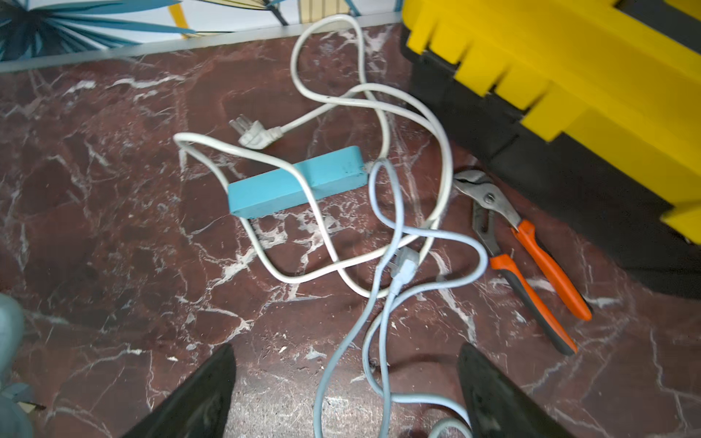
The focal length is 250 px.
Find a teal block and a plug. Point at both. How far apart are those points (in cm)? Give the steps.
Teal block: pixel (268, 192), depth ≈ 27.1 cm
Plug: pixel (256, 137), depth ≈ 31.2 cm
Offset in the image plane ≈ 7.4 cm
Depth offset = 31.2 - 27.1 = 4.1 cm
Total distance = √(offset in the image plane² + depth offset²) = √(7.4² + 4.1²) = 8.5 cm
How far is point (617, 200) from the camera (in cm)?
18.1
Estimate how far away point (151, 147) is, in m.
0.353
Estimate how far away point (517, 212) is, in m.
0.283
